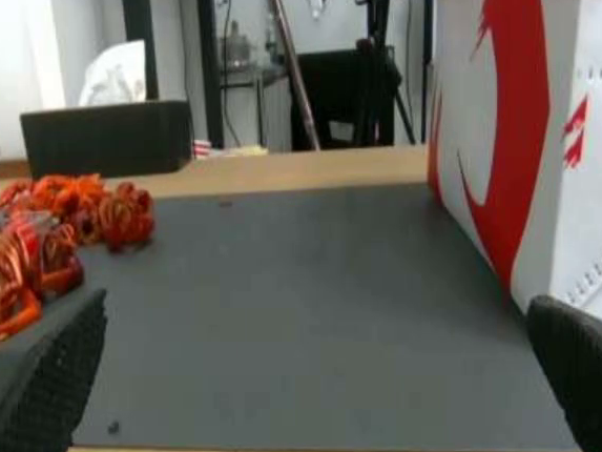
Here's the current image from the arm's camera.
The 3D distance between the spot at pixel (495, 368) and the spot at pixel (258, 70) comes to 1.711 meters.
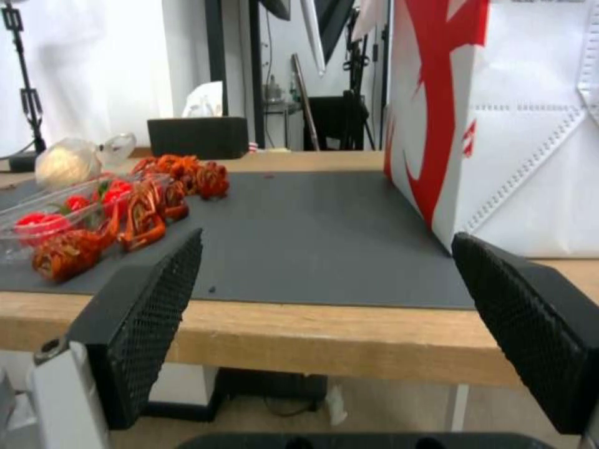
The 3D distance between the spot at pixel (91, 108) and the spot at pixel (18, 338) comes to 0.820 meters.
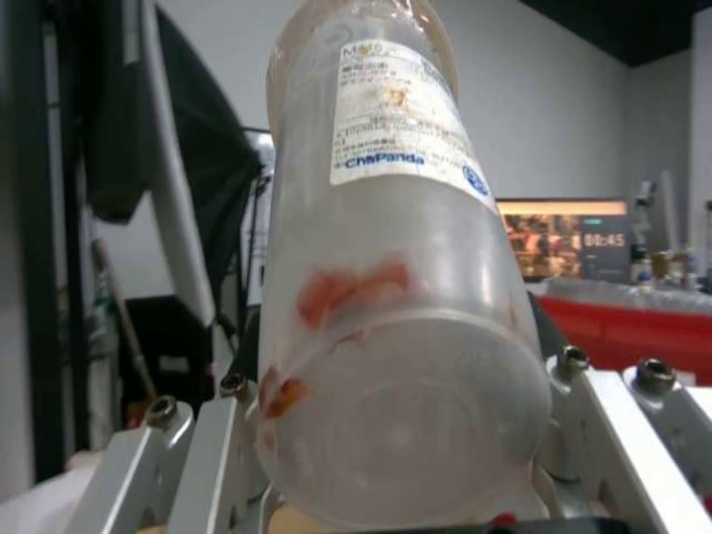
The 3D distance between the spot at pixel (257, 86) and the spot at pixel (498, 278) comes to 2.512 meters.
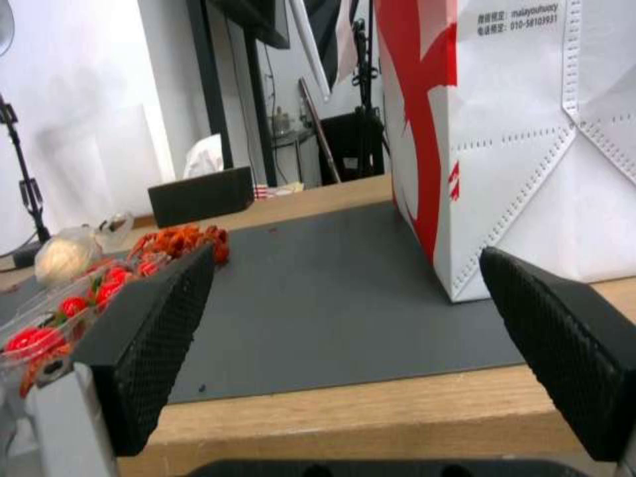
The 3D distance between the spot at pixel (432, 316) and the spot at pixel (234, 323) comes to 0.183 meters.
